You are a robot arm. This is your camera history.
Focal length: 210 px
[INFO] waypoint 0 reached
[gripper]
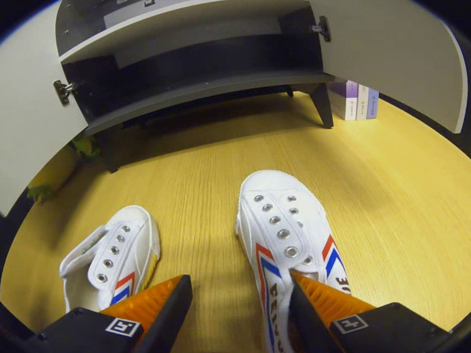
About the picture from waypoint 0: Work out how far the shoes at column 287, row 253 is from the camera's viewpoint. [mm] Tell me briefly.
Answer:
Depth: 133mm.
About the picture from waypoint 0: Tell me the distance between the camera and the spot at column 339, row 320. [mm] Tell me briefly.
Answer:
That's 60mm.
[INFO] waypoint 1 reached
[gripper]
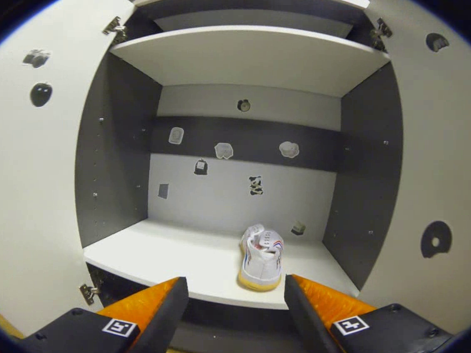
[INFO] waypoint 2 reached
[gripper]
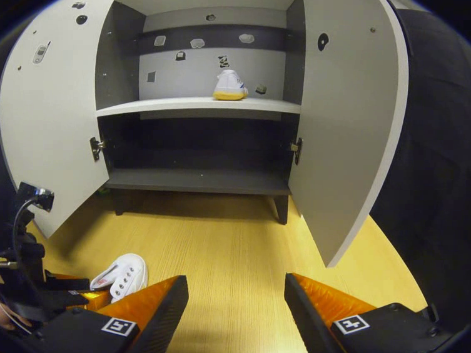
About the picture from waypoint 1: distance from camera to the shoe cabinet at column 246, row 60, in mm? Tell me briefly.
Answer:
It's roughly 344mm from the lens.
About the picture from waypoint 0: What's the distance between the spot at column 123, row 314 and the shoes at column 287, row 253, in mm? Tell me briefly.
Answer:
Just about 122mm.
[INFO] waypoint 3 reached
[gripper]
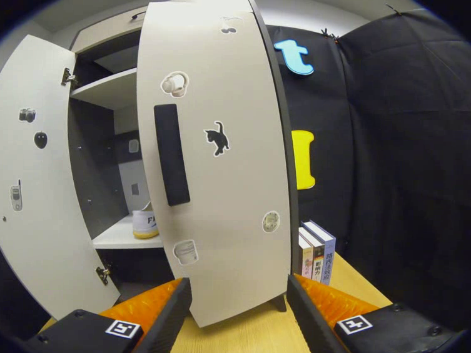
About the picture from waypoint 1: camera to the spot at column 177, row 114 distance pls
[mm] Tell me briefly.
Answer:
I'd estimate 511mm.
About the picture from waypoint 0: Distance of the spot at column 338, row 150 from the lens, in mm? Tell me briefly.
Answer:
Close to 303mm.
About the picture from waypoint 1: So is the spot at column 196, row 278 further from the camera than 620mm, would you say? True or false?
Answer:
false
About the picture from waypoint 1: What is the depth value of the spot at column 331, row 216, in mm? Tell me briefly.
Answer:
Roughly 441mm.
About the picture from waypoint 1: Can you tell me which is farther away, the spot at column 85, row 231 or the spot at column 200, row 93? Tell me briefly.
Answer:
My answer is the spot at column 200, row 93.
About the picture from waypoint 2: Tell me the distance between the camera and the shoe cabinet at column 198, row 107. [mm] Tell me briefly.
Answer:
Somewhere near 369mm.
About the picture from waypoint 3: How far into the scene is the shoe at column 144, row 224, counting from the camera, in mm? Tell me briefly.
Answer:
That's 403mm.
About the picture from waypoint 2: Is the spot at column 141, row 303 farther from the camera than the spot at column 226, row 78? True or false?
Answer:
false
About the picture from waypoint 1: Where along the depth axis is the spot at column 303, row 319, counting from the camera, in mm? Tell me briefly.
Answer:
Maybe 80mm.
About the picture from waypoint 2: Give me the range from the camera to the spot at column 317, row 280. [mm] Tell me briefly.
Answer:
337mm.
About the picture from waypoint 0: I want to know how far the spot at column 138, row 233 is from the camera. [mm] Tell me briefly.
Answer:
Maybe 185mm.
